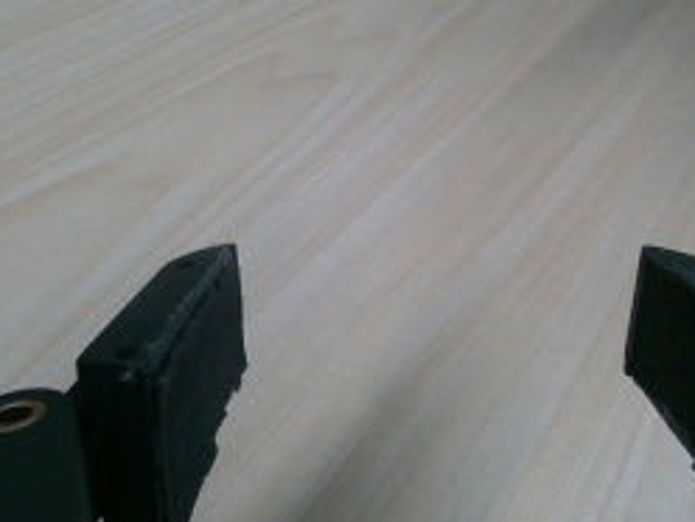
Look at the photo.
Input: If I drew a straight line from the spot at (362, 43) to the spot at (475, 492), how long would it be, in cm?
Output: 17.5 cm
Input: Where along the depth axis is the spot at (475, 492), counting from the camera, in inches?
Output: 6.1 in
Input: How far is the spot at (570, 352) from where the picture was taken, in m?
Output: 0.181 m
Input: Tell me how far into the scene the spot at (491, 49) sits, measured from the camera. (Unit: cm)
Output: 25.9 cm
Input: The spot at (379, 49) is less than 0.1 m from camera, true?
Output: No
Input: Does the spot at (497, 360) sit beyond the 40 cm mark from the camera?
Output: No
